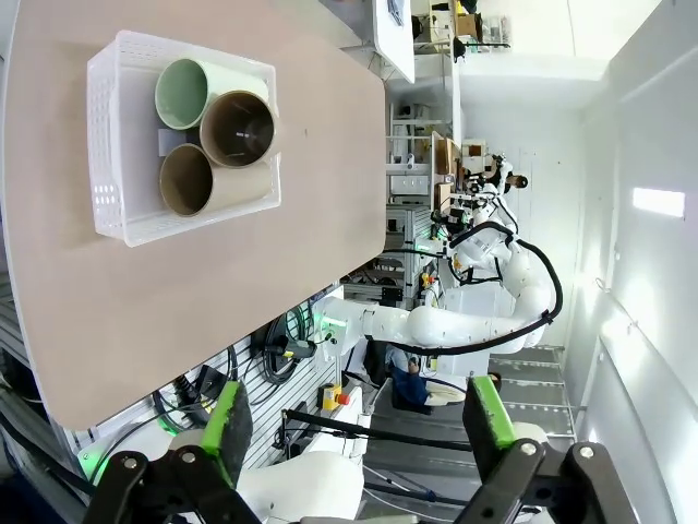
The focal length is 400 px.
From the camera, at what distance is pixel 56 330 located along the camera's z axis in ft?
1.062

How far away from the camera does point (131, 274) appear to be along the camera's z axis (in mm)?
418

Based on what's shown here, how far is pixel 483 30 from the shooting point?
374.8cm

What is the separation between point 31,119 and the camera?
0.271m

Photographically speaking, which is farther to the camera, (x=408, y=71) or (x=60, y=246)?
(x=408, y=71)

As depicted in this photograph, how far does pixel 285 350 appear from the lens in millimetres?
973

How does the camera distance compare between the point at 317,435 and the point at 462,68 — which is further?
the point at 462,68

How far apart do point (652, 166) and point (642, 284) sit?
911mm

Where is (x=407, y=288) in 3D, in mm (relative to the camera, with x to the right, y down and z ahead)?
(406, 145, 2721)

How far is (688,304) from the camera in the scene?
5.713 ft

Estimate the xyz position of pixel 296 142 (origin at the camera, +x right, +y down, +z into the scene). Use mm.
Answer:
(-103, -244, 740)

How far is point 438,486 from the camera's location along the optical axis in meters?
3.491

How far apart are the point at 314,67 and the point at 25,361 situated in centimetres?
78.9

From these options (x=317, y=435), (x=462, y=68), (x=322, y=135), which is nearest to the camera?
(x=322, y=135)

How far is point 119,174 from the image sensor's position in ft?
1.051

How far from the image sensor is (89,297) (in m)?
0.364

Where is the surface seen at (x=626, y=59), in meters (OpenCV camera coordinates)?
(2.200, -1.649, 2.254)

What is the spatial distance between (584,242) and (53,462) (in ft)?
15.760

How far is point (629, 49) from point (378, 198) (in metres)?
2.696

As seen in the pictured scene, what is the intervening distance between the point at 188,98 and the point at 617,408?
3.763 meters

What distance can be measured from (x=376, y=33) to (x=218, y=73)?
1.017m

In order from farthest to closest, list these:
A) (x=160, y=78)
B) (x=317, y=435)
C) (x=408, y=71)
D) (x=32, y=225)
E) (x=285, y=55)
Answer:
(x=408, y=71)
(x=317, y=435)
(x=285, y=55)
(x=160, y=78)
(x=32, y=225)

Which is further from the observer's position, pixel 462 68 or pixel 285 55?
pixel 462 68
